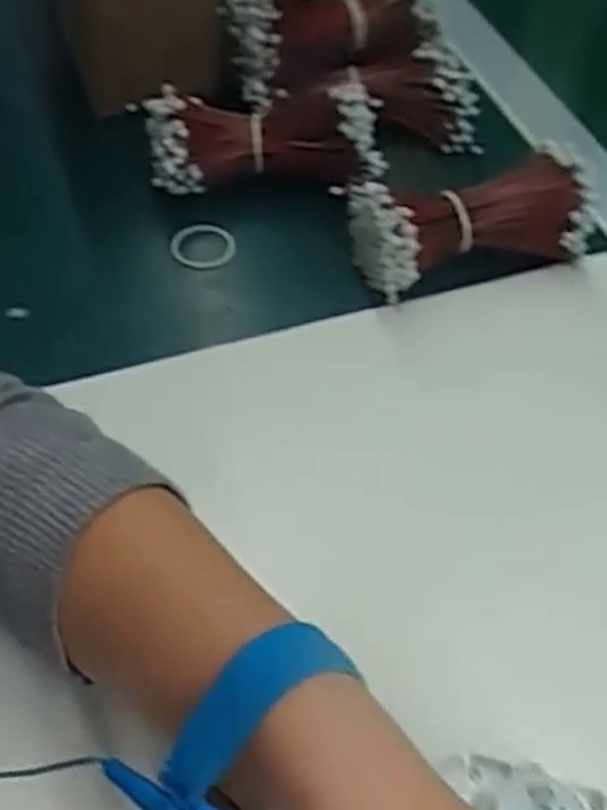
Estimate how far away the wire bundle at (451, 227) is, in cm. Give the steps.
Endpoints: (352, 247), (589, 200)
Physical span ≈ 12.9 cm
Span in pixels = √((589 − 352)² + (247 − 200)²) = 242 px
Focal length ≈ 860 px
Depth = focal length × physical span / span in pixels = 860 × 12.9 / 242 = 45.8 cm
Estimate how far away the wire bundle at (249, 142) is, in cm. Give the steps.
Endpoints: (149, 148), (375, 134)
Physical span ≈ 13.2 cm
Span in pixels = √((375 − 149)² + (148 − 134)²) = 226 px
Depth = focal length × physical span / span in pixels = 860 × 13.2 / 226 = 50.2 cm
